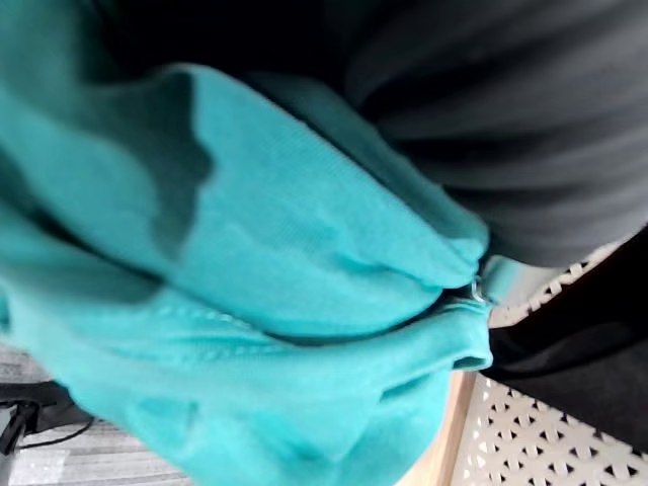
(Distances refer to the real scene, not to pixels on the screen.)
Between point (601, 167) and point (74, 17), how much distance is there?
112mm

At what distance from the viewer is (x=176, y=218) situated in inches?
2.64

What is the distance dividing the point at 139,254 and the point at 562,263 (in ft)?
0.36

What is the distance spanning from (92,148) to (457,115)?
75 millimetres

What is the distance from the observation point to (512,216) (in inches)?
3.02

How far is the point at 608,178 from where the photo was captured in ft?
0.22

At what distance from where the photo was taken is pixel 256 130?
0.06 meters

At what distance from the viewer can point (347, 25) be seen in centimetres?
6.0

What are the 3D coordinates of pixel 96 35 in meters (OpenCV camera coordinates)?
(-0.050, -0.046, 0.064)

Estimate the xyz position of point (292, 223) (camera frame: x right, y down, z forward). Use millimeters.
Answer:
(-9, -7, 69)

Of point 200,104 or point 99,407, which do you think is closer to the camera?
point 200,104

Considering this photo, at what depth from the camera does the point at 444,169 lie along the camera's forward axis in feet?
0.24

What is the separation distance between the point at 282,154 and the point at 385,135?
2.6 cm

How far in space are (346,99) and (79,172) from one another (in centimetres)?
5.9

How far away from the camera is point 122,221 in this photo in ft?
0.22

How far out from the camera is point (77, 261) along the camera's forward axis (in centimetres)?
6.6

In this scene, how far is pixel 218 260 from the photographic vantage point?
7.0cm

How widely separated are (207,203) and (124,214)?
1.8 centimetres

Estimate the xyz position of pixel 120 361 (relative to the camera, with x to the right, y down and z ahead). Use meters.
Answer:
(-0.050, 0.026, 0.073)
